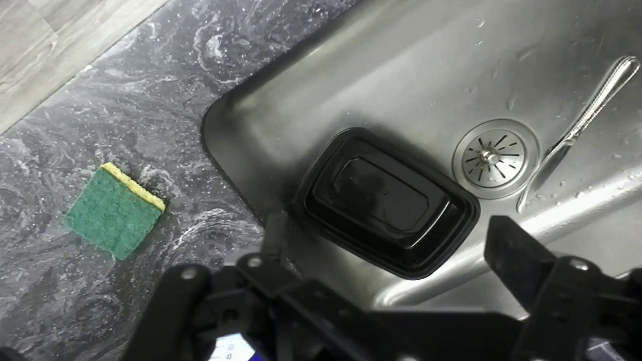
Edge to edge, the sponge spans 7.2 centimetres.
Between the sink and the sponge, the one that comes first in depth is the sponge.
Depth-wise, of the tray and the worktop, the nearer is the worktop.
